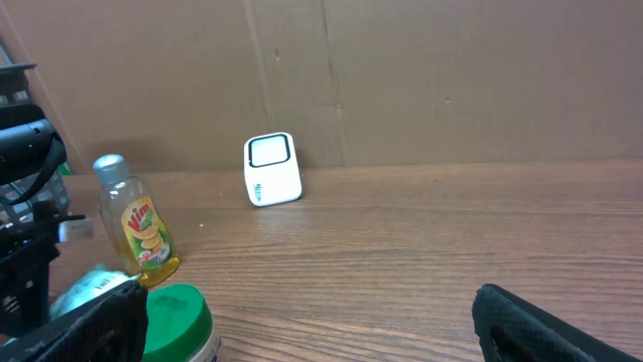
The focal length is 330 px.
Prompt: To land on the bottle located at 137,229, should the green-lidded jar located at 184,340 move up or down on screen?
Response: Up.

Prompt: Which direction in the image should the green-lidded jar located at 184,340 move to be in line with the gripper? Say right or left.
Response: Right.

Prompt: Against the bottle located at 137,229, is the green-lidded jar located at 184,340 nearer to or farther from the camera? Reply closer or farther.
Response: Closer.

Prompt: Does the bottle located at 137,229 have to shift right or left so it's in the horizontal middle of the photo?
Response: Right.

